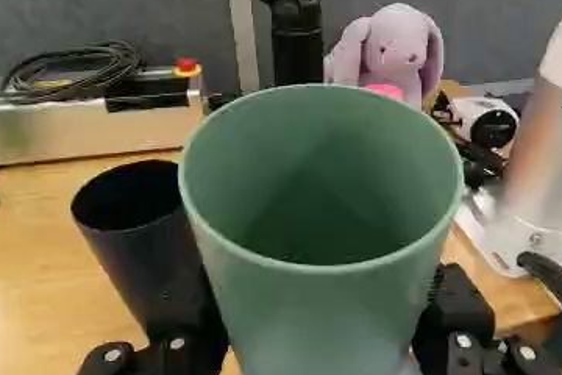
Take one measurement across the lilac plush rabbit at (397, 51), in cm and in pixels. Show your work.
Real span ≈ 19.1 cm
Edge pixels: (343, 36), (442, 64)
Apparent span = √((442 − 343)² + (64 − 36)²) = 103 px
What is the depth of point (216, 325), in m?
0.133
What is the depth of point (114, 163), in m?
0.603
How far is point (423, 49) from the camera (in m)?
0.615
